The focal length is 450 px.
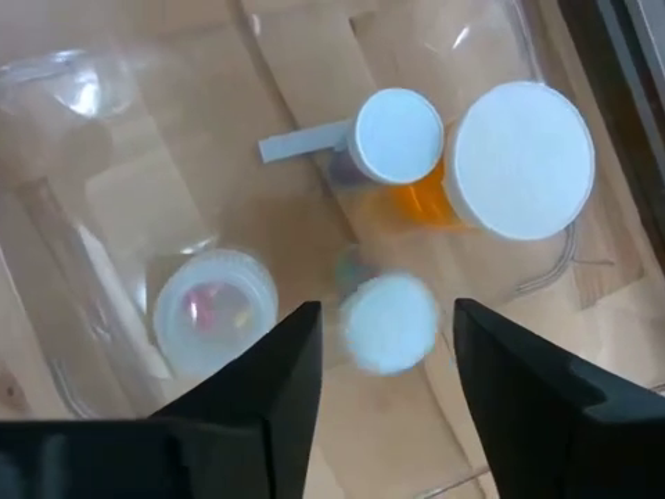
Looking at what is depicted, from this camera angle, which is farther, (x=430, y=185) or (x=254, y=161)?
(x=254, y=161)

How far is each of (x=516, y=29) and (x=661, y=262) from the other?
131 mm

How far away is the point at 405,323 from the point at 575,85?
0.156 metres

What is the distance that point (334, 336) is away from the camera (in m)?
0.189

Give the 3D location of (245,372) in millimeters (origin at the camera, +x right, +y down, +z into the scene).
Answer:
(-13, 19, 71)

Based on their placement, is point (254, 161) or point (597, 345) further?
point (597, 345)

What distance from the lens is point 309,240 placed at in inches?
7.30

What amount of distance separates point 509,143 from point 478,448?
14.4cm

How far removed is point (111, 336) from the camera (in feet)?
0.576

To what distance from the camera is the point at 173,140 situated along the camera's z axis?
0.579ft

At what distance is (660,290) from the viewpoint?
0.212 metres

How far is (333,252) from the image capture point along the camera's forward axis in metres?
0.187

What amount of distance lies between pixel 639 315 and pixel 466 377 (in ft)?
0.545

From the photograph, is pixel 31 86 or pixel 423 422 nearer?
pixel 31 86

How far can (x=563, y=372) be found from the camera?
0.068 m

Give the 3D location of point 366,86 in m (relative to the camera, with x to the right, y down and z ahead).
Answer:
(0.014, -0.068, 0.186)

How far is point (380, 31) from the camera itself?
186 mm

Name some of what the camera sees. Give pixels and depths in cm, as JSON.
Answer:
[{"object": "blurred white-topped medicine bottle", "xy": [389, 323], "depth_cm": 11.6}]
